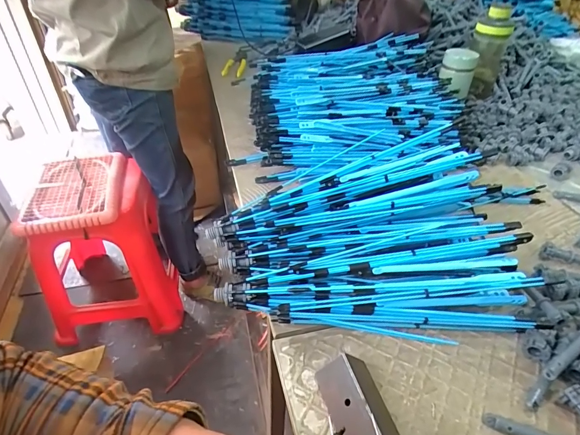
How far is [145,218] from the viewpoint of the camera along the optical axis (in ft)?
3.468

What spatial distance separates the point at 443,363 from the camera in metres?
0.361

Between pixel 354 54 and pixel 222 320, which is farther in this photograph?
pixel 222 320

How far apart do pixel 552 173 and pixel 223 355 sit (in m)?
1.013

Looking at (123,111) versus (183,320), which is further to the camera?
(183,320)

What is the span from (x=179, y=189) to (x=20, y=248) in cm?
70.8

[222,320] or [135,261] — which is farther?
[222,320]

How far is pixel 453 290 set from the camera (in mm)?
373

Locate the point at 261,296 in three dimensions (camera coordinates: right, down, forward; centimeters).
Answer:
(-2.8, 7.9, 37.5)

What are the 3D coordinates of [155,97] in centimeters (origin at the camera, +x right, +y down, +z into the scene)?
(-34.9, -31.3, 97.9)

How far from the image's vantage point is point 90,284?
1.369 m

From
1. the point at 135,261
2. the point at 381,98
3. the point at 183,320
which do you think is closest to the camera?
the point at 381,98

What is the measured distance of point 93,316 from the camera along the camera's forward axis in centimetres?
111.2

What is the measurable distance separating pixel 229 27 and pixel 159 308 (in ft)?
2.875

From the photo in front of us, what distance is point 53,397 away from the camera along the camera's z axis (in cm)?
27.9

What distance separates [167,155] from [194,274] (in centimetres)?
43.4

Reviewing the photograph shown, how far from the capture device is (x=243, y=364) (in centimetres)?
116.8

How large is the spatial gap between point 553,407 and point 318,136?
423 millimetres

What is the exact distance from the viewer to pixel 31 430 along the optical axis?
266mm

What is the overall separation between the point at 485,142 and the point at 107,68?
0.790 meters

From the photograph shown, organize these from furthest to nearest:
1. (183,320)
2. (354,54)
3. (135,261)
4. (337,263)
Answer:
1. (183,320)
2. (135,261)
3. (354,54)
4. (337,263)

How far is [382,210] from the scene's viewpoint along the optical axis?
1.368 ft

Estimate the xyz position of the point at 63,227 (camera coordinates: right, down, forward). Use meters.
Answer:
(-0.542, 0.023, 0.903)
